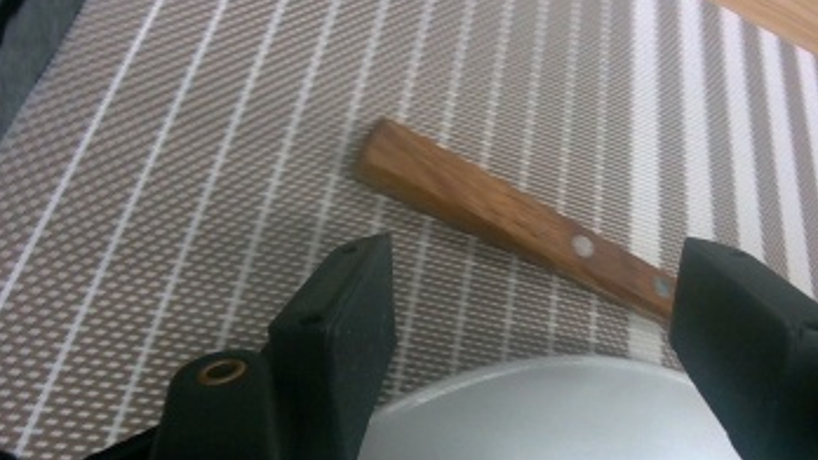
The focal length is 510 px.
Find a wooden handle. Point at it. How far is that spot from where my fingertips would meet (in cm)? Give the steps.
Where the fingertips would meet: pixel (532, 292), depth ~ 11.4 cm
Wooden handle: pixel (414, 170), depth ~ 12.2 cm
Forward = object depth - fingertip depth = 12.2 - 11.4 = 0.8 cm
Right of the fingertips ~ -2.7 cm
Down from the fingertips ~ -2.9 cm
Straight-line distance = sqrt(forward**2 + right**2 + down**2) = sqrt(0.8**2 + (-2.7)**2 + (-2.9)**2) = 4.0 cm
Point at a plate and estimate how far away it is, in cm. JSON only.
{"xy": [567, 447], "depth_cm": 11.6}
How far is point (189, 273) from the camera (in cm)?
10.9
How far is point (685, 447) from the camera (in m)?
0.124
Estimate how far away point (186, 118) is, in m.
0.119
